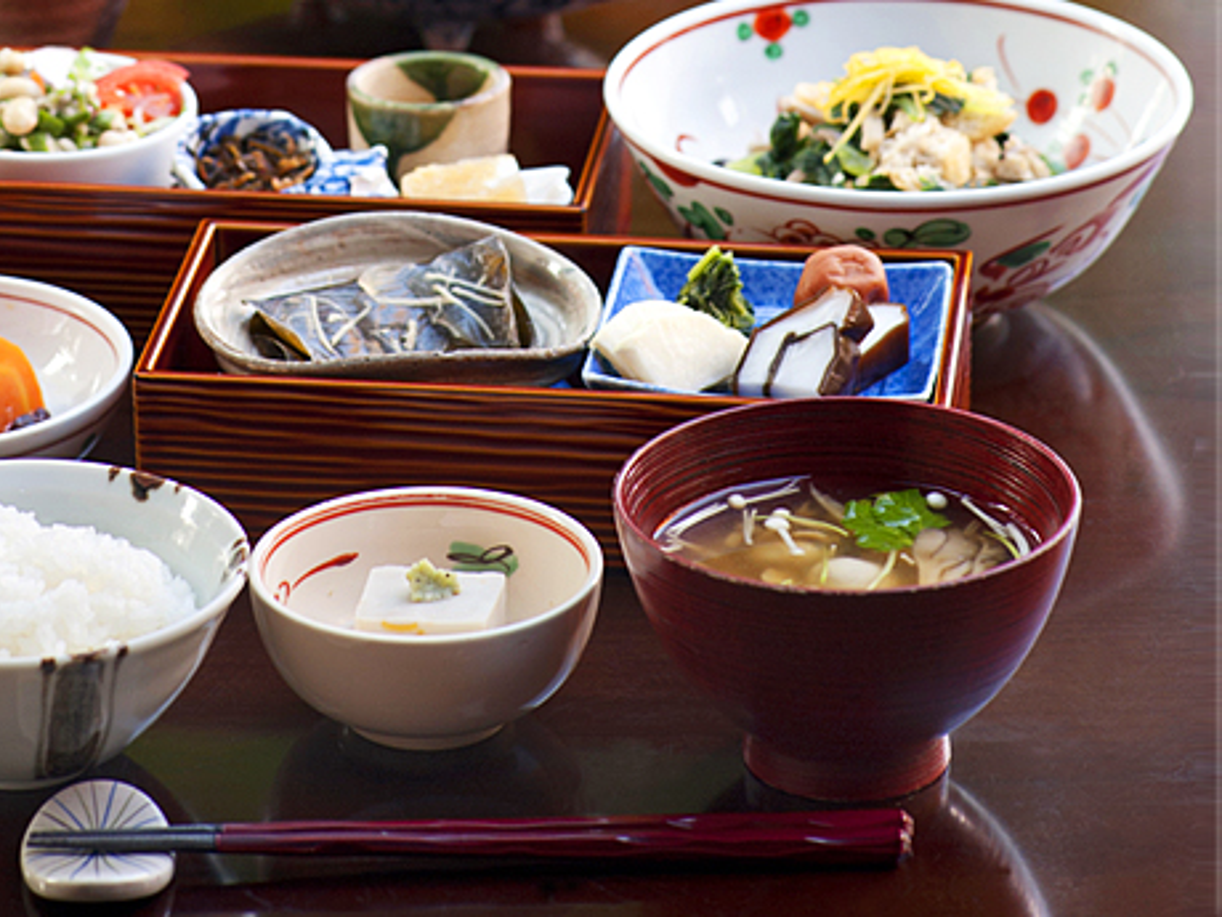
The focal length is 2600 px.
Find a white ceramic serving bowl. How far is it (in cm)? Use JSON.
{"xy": [17, 689], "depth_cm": 64.4}
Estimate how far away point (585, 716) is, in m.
0.724
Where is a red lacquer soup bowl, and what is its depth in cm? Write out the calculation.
Position in the image: (848, 644)
Endpoints: (630, 570), (1050, 602)
Size in pixels = √((1050 - 630)² + (602 - 570)²) = 421 px
True size ≈ 10.5 cm
Depth = focal length · true size / size in pixels = 2600 · 10.5 / 421 = 64.8 cm
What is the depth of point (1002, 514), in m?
0.689
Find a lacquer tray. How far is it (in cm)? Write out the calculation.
Position in the image: (421, 421)
Endpoints: (142, 429), (962, 373)
Size in pixels = √((962 - 142)² + (429 - 373)²) = 822 px
True size ≈ 24.4 cm
Depth = focal length · true size / size in pixels = 2600 · 24.4 / 822 = 77.2 cm
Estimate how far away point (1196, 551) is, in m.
0.789
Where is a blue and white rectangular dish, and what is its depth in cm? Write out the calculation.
Position in the image: (777, 299)
Endpoints: (607, 299), (949, 320)
Size in pixels = √((949 - 607)² + (320 - 299)²) = 343 px
True size ≈ 11.0 cm
Depth = focal length · true size / size in pixels = 2600 · 11.0 / 343 = 83.4 cm
